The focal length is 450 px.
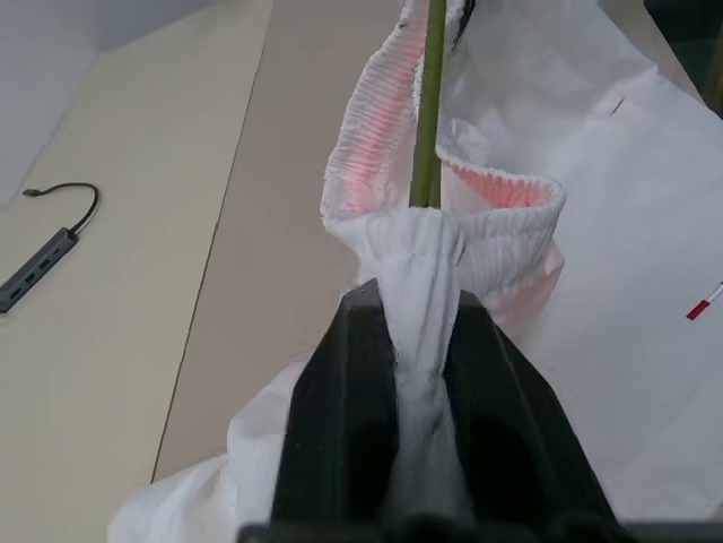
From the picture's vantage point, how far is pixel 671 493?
184mm

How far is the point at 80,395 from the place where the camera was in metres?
0.358

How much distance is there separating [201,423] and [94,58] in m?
0.746

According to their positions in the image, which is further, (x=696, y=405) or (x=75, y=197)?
(x=75, y=197)

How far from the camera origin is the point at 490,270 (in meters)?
0.093

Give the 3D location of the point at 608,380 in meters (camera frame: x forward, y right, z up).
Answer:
(0.214, 0.119, -0.052)

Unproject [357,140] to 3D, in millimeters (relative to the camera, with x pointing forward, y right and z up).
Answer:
(147, -1, 44)

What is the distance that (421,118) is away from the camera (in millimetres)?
102

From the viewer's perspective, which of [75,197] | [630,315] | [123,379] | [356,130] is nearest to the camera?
[356,130]

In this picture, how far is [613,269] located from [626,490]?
0.110m

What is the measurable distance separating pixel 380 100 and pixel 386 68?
10 millimetres

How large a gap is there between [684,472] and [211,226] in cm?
37.2

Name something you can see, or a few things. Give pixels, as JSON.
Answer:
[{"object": "wire hanger", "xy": [427, 101]}]

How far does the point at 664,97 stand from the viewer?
27.3 centimetres

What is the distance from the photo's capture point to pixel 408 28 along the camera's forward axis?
0.141 meters

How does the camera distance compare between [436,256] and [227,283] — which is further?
[227,283]

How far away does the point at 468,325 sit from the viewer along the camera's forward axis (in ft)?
0.227

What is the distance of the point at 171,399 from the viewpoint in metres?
0.315
